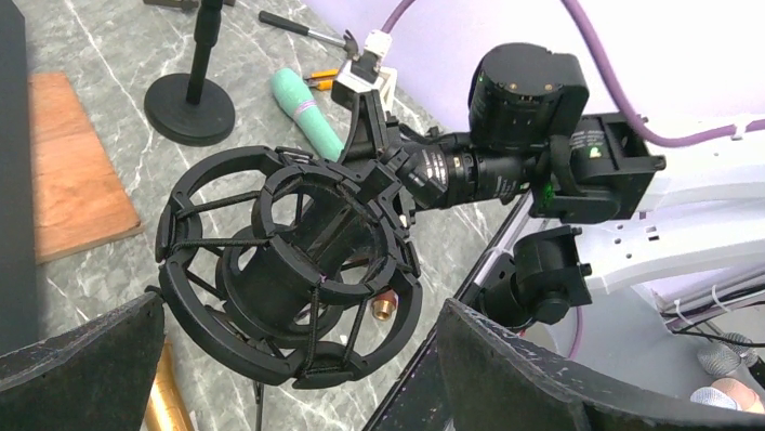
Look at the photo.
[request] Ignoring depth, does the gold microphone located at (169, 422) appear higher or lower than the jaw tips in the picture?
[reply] Lower.
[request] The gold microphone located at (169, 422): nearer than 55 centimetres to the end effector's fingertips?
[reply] Yes.
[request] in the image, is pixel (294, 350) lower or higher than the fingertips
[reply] Lower.
